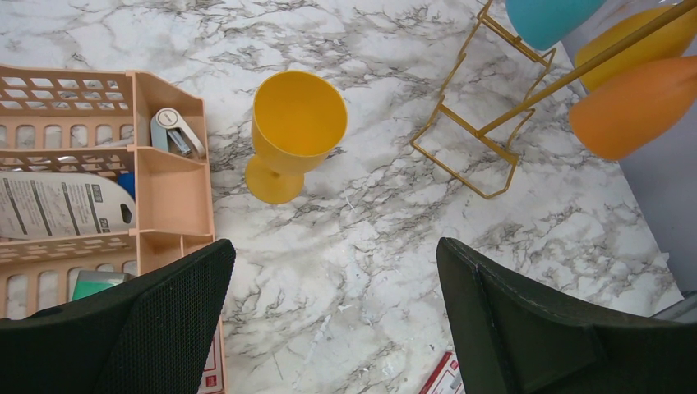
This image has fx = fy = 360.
(1) How far should I advance the hand so its fingertips are level with the peach organizer at column 57, row 102?
Solution: Approx. 250 millimetres.
(2) left or right of the jaws: the peach organizer at column 57, row 102
Solution: Left.
